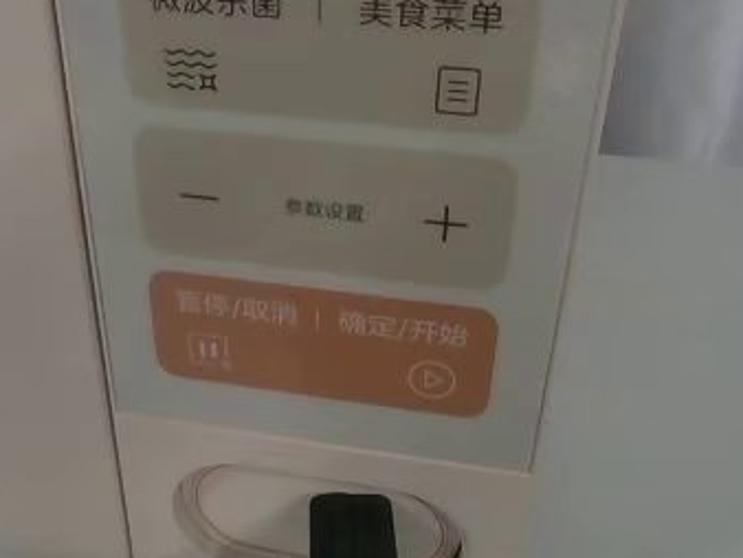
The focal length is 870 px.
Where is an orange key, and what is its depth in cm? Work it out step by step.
Pixel: (326, 343)
Opposite edges: (152, 322), (492, 365)
Apparent size = √((492 − 152)² + (365 − 322)²) = 343 px
Real size ≈ 5.9 cm
Depth = focal length × real size ÷ apparent size = 870 × 5.9 ÷ 343 = 15.0 cm
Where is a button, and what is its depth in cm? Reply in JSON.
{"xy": [262, 512], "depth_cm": 17.3}
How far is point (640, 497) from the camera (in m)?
0.234
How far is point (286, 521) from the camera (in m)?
0.173
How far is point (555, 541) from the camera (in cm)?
22.1
